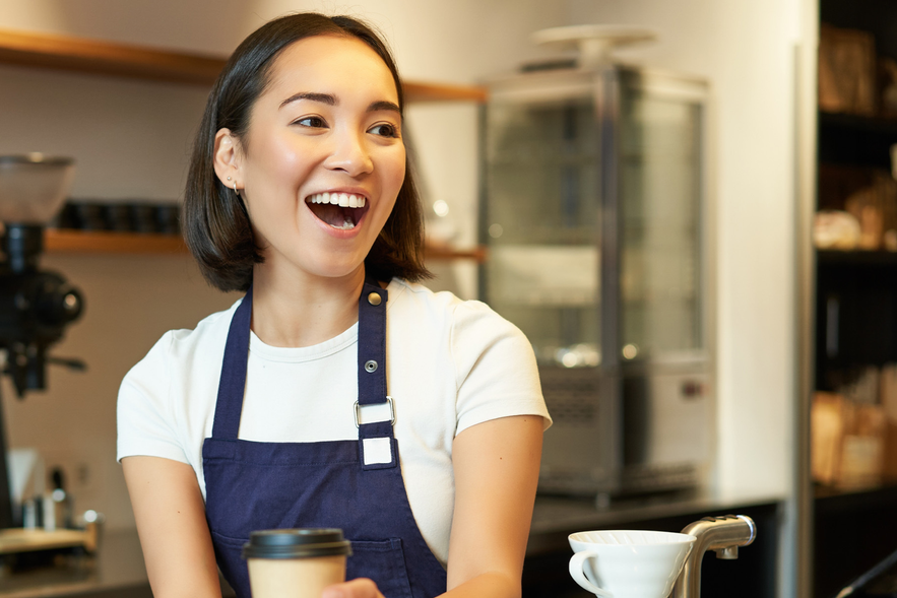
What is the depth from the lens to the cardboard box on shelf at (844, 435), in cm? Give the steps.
Opposite edges: (840, 394), (840, 491)
Real size across the view ~ 27.8 cm
Size in the image = 491 - 394 = 97 px
Focal length ~ 1370 px
Depth = focal length * real size / size in the image = 1370 * 27.8 / 97 = 392.6 cm
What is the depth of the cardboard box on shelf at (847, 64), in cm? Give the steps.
Opposite edges: (845, 28), (846, 113)
Real size across the view ~ 24.7 cm
Size in the image = sqrt((846 - 845)**2 + (113 - 28)**2) = 85 px
Depth = focal length * real size / size in the image = 1370 * 24.7 / 85 = 398.1 cm
